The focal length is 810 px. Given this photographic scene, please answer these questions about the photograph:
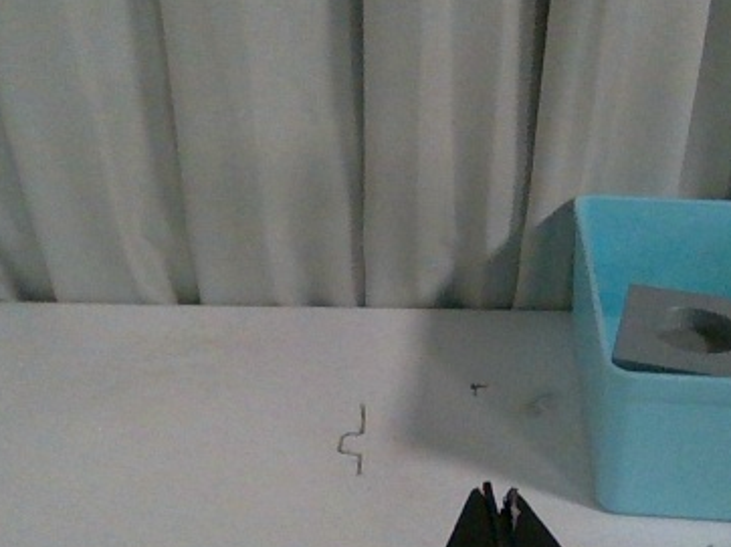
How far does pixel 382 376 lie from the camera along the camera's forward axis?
0.574 meters

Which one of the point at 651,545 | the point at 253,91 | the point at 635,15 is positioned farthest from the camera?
the point at 253,91

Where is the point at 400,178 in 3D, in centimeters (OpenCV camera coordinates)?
(2.6, -6.8, 59.0)

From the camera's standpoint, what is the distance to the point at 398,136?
1.875ft

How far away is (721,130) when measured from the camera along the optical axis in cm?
57.9

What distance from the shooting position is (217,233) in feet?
2.056

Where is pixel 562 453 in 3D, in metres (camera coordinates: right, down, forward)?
(0.124, 0.113, 0.496)

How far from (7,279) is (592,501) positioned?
493 mm

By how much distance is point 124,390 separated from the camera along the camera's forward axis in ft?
1.862

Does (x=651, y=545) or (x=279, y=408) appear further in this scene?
(x=279, y=408)

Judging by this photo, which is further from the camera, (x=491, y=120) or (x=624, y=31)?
(x=491, y=120)

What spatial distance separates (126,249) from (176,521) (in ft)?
0.818

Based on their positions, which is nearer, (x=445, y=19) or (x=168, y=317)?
(x=445, y=19)

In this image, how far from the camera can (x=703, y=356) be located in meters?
0.443

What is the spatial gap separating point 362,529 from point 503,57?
1.043ft

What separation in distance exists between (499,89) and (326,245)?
0.585 ft

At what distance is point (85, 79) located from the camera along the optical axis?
0.564m

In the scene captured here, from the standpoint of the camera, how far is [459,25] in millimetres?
533

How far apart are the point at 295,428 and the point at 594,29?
32.1cm

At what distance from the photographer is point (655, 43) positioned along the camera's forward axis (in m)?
0.530

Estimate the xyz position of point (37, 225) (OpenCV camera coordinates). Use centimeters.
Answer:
(-24.7, -3.6, 62.4)

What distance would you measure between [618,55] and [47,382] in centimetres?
45.4

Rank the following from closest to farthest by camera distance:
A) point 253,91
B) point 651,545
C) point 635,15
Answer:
1. point 651,545
2. point 635,15
3. point 253,91
